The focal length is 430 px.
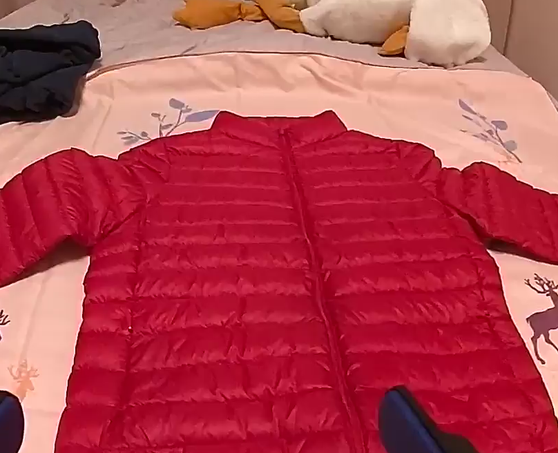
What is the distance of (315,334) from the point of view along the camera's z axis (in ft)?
1.081

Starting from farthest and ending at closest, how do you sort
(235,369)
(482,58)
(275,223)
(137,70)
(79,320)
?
(482,58), (137,70), (275,223), (79,320), (235,369)

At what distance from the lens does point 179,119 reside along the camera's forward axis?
0.690 metres

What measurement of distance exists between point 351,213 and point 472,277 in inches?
5.93

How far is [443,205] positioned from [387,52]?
1.707 ft

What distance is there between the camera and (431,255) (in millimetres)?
421

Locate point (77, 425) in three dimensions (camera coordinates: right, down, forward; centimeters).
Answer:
(-14.1, 14.2, 25.6)

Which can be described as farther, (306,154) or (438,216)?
(306,154)

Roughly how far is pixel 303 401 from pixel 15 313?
29.0cm

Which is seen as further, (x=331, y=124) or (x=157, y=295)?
(x=331, y=124)

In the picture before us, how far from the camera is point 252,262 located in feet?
1.297

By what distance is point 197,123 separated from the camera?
67.2 cm

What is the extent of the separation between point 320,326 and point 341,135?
1.132 feet

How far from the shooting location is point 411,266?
40.4 centimetres

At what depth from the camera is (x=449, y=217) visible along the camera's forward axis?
475 millimetres

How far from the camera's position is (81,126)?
667 millimetres

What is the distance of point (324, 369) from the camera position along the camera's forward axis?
29.9 cm

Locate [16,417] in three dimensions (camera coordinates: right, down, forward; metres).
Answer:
(-0.066, 0.048, 0.085)

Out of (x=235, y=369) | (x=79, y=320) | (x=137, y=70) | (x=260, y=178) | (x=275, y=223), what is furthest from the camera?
(x=137, y=70)

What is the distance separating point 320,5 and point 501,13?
3.425 ft

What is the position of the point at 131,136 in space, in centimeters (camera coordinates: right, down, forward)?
(-23.0, -14.8, 64.0)

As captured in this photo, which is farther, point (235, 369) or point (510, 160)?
point (510, 160)

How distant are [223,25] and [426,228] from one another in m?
0.793
